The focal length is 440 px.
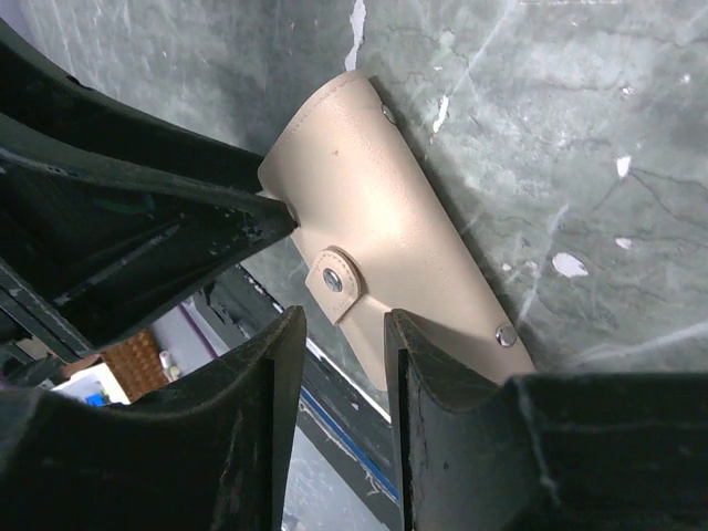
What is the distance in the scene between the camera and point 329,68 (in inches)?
5.68

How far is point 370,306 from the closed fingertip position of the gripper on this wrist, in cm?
0.9

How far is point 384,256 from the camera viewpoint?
137 millimetres

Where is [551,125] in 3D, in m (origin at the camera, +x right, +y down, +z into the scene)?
(0.043, -0.031, 0.098)

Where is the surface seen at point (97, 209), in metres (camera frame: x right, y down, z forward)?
(-0.082, -0.016, 0.133)

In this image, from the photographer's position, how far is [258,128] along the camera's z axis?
196 millimetres

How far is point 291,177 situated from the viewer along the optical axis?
0.156 m

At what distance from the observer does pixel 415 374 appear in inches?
3.42

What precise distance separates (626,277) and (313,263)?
0.105 meters

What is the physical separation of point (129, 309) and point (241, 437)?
0.105 meters

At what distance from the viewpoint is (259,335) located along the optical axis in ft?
0.371

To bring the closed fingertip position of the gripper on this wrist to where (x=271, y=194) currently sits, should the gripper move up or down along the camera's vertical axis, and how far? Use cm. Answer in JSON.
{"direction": "up", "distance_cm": 4.4}

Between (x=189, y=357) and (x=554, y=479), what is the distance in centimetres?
61.5

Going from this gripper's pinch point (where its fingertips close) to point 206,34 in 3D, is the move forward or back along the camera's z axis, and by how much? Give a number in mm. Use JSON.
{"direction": "forward", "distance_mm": 45}

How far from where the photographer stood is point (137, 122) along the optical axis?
0.167 m

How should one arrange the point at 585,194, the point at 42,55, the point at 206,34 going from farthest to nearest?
the point at 206,34
the point at 42,55
the point at 585,194

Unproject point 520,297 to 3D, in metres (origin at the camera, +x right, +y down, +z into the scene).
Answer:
(0.046, 0.010, 0.126)

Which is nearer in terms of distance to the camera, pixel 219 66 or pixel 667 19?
pixel 667 19

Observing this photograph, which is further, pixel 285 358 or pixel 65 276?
pixel 65 276

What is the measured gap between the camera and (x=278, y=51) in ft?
0.527

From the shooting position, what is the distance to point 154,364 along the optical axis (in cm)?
77.4

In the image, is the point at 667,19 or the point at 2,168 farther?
the point at 2,168

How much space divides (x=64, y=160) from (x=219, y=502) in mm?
101

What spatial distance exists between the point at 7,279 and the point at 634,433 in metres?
0.149

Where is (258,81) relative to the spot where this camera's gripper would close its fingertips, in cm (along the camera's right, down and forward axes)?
(-4.0, -9.2, 2.9)

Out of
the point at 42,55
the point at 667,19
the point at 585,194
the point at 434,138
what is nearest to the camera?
the point at 667,19
